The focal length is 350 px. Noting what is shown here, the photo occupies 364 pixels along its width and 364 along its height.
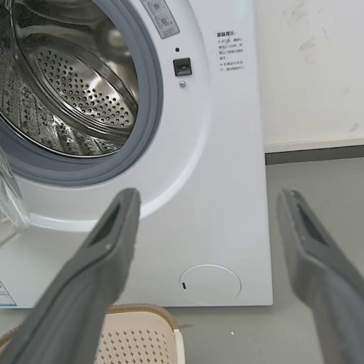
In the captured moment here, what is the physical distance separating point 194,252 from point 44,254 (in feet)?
0.918

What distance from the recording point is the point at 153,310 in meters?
0.548

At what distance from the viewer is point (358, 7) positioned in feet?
2.870

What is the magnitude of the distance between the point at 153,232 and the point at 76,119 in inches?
19.48

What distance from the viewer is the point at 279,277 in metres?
0.736

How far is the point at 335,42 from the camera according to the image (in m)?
0.927

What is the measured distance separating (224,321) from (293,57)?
2.366ft

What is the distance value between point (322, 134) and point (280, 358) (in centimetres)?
70.6

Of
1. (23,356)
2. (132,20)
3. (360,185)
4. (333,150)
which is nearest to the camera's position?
(23,356)

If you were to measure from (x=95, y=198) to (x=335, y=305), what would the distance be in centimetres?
54.8

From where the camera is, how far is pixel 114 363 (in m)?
0.602

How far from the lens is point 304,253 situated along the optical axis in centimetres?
8.4

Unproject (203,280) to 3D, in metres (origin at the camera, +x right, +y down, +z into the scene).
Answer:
(0.037, 0.179, 0.638)

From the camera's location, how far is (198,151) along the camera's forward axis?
505 mm

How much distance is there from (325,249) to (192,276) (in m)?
0.574

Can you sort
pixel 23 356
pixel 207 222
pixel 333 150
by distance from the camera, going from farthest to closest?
pixel 333 150
pixel 207 222
pixel 23 356

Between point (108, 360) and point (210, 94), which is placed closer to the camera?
point (210, 94)

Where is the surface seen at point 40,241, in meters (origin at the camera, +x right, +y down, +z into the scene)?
(-0.254, 0.107, 0.640)

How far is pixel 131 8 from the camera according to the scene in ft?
1.422

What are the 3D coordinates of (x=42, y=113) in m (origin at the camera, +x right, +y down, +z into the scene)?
(-0.341, -0.167, 0.868)

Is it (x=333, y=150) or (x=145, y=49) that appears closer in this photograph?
(x=145, y=49)

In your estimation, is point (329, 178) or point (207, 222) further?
point (329, 178)

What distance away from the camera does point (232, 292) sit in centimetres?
64.6
